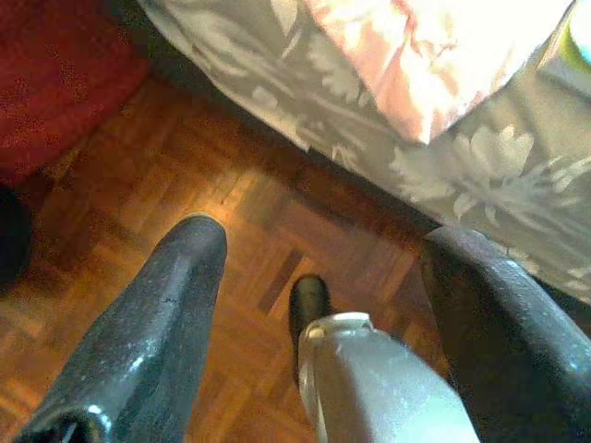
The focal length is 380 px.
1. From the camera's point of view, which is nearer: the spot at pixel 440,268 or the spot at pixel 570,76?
the spot at pixel 440,268
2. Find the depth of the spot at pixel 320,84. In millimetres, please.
343mm
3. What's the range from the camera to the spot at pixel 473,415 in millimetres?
75mm
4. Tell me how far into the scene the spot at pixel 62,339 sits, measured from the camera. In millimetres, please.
656mm
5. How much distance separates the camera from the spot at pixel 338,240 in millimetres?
673mm
